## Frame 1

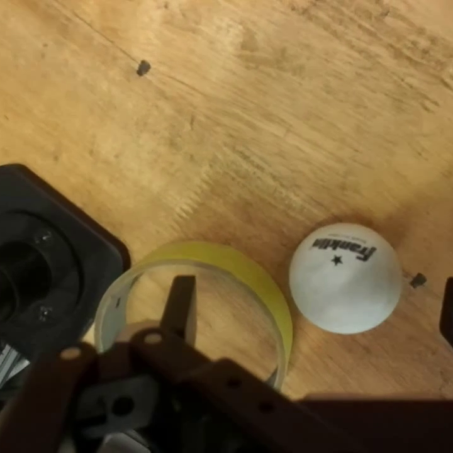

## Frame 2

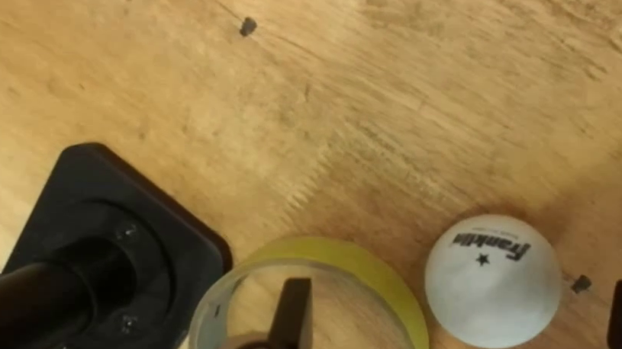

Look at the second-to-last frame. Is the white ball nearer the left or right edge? Right.
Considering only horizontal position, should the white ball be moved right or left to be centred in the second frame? Left.
